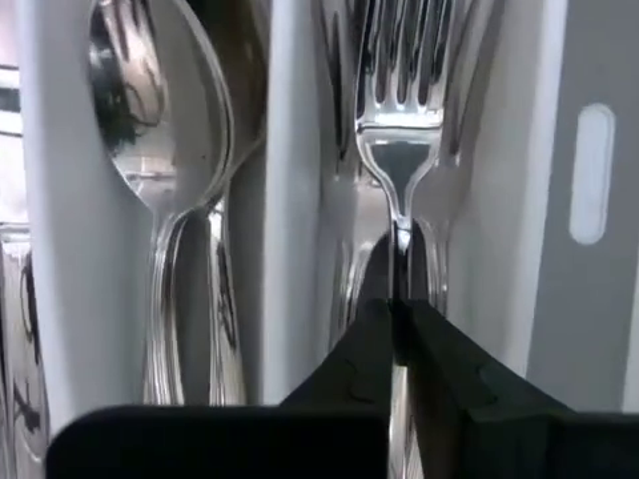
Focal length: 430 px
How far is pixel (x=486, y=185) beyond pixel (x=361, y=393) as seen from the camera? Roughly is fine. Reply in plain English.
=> About 2 inches.
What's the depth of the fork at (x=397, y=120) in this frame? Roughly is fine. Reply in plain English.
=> Approximately 4 inches.
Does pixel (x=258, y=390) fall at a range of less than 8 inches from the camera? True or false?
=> true
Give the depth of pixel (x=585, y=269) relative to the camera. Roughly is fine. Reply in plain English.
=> The camera is 5 inches from pixel (x=585, y=269).
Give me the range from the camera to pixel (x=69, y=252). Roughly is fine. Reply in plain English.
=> Around 5 inches.
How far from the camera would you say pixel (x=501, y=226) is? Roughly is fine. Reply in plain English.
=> Estimated at 5 inches.
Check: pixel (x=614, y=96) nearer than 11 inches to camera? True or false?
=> true
